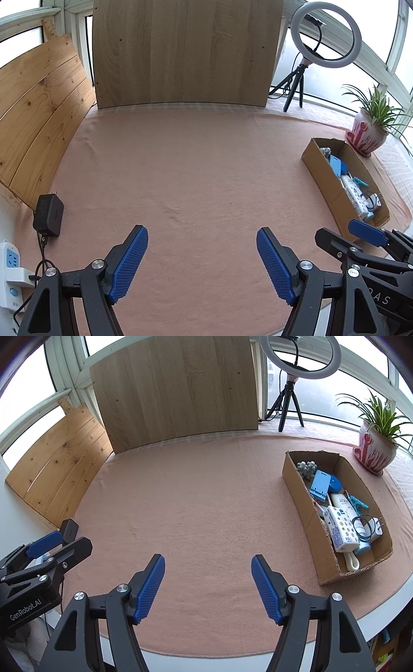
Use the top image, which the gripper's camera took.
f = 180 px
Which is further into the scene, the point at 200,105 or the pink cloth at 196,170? the point at 200,105
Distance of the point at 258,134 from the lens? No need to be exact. 46cm
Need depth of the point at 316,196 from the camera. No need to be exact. 34cm
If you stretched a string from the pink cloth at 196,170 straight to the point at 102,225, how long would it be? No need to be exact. 20cm
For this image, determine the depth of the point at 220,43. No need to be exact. 43cm
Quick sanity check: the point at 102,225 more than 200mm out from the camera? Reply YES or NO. YES
